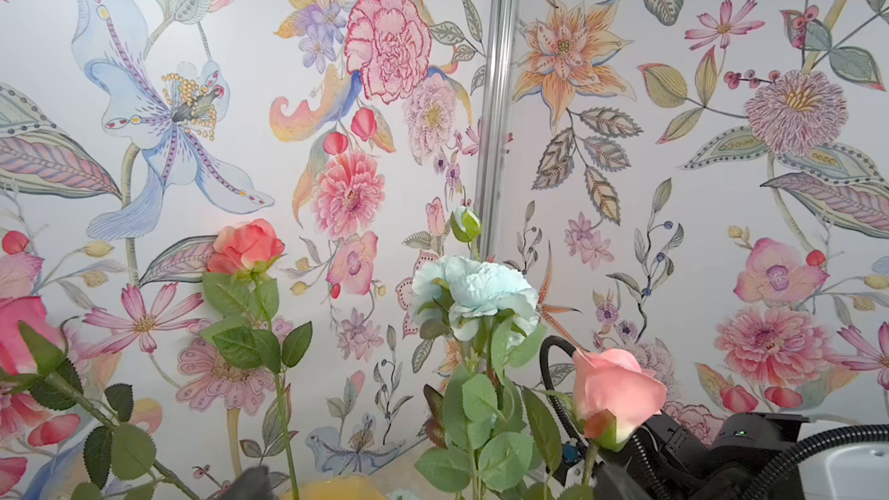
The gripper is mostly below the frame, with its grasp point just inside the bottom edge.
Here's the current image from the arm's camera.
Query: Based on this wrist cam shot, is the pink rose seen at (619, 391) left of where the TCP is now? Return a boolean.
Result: false
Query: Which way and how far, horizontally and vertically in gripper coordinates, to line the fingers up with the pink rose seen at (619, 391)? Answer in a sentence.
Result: Aligning the claw with the pink rose seen at (619, 391) in the tool frame takes 115 millimetres right and 105 millimetres down.
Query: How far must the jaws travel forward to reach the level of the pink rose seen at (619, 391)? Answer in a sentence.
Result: The fingertips would draw even with the pink rose seen at (619, 391) after a forward move of 137 millimetres.
